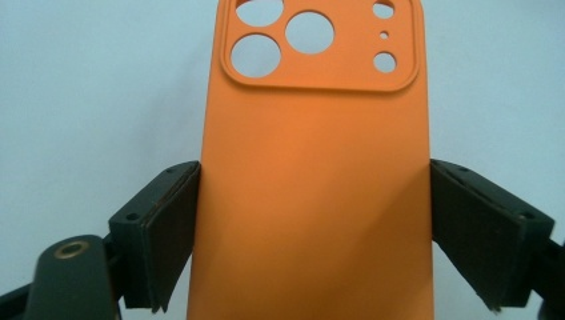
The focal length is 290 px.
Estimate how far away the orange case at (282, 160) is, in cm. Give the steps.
Real span ≈ 6.6 cm
Opposite edges: (201, 160), (428, 160)
Apparent span = 428 − 201 = 227 px
Distance from the camera = focal length × real span / apparent span = 290 × 6.6 / 227 = 8.4 cm
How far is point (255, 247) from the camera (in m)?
0.079
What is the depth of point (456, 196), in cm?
7.4
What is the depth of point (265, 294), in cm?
7.7
